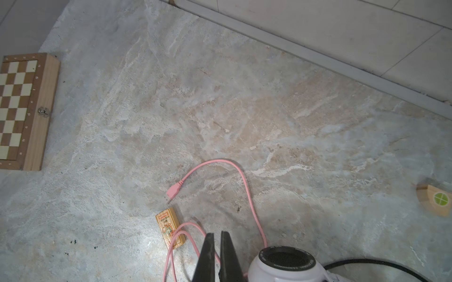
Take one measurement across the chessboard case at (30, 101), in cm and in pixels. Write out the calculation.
Physical span ≈ 24.1 cm
Edges: (30, 54), (30, 170)
Apparent span = 170 - 54 = 116 px
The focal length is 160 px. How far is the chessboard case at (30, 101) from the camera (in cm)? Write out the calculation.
Distance = focal length × physical span / apparent span = 160 × 24.1 / 116 = 33.2 cm
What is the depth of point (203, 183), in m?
0.282
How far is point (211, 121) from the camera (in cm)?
29.4
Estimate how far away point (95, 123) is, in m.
0.335
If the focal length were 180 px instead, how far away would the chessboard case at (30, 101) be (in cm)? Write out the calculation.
Distance = focal length × physical span / apparent span = 180 × 24.1 / 116 = 37.4 cm
